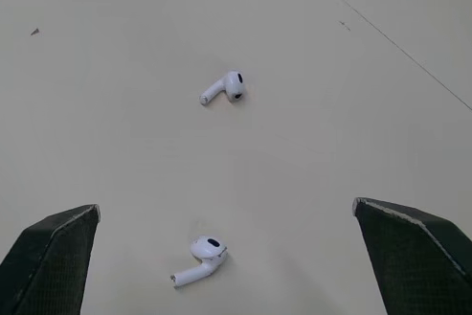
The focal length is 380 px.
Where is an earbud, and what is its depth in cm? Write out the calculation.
Pixel: (207, 249)
Edge pixels: (178, 286), (217, 240)
Size in pixels = √((217 − 178)² + (286 − 240)²) = 60 px
Real size ≈ 3.0 cm
Distance from the camera = focal length × real size / size in pixels = 380 × 3.0 / 60 = 19.0 cm
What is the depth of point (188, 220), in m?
0.190
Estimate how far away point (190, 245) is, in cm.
18.3
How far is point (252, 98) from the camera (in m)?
0.234
